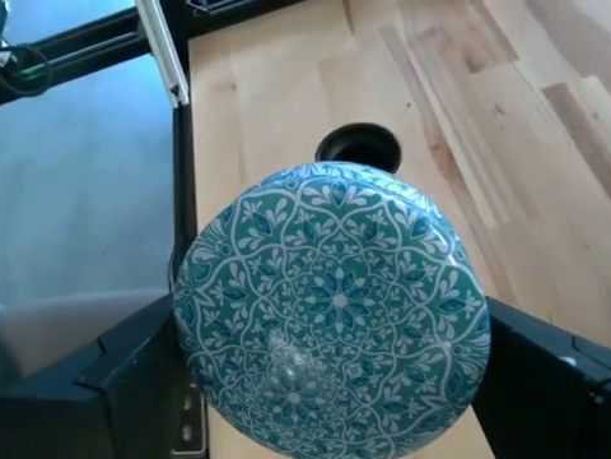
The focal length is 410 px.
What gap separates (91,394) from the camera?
0.054 m

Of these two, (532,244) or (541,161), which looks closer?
(532,244)

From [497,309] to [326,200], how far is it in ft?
0.152

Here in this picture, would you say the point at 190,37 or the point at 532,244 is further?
the point at 190,37

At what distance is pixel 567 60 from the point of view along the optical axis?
1.192 feet

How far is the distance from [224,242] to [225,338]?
1.9cm

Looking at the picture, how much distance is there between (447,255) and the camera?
0.242ft

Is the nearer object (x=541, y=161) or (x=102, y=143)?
(x=541, y=161)

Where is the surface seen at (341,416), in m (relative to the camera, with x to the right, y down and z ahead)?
(0.007, 0.037, 0.081)

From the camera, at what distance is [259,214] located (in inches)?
2.88

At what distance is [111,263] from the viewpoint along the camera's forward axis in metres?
1.396

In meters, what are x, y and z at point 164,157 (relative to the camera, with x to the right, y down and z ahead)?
(-0.540, -0.276, 1.558)

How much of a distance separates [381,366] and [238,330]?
28 millimetres

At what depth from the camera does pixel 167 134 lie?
1.614 meters

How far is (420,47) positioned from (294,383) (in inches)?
15.89

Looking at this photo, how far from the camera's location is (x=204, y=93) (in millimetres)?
444

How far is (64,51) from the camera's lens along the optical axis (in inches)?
20.50

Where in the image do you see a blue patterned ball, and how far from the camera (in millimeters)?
(335, 306), 76 millimeters
